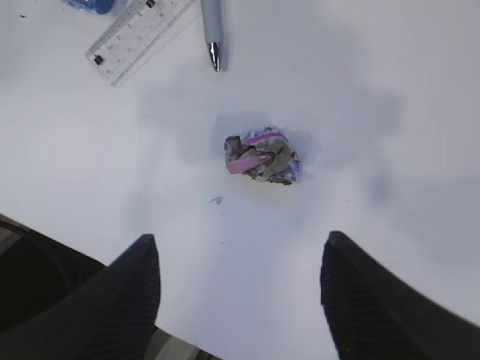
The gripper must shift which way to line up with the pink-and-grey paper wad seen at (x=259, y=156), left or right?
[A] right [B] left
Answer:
A
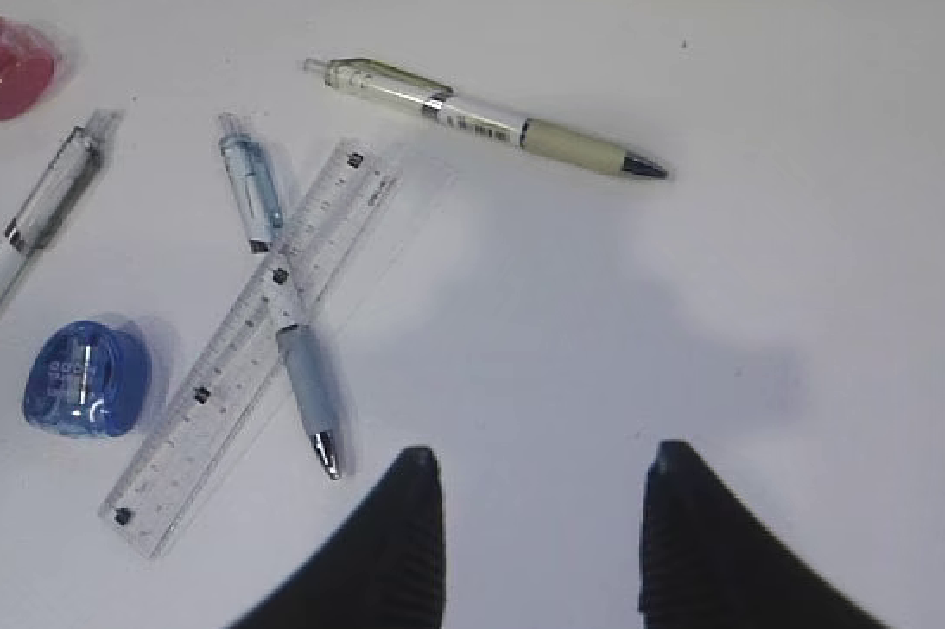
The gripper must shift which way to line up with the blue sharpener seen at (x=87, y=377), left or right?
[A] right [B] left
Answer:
B
